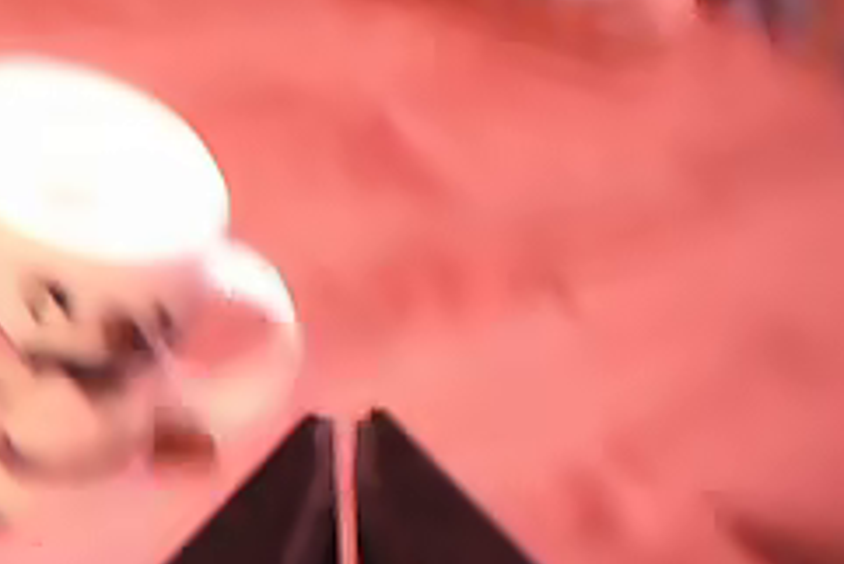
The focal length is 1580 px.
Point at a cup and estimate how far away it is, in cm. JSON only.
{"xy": [68, 306], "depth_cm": 35.1}
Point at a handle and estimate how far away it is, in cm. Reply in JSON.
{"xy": [232, 376], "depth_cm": 44.7}
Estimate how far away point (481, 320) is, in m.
0.529
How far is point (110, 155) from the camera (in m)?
0.377
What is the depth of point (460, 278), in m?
0.546
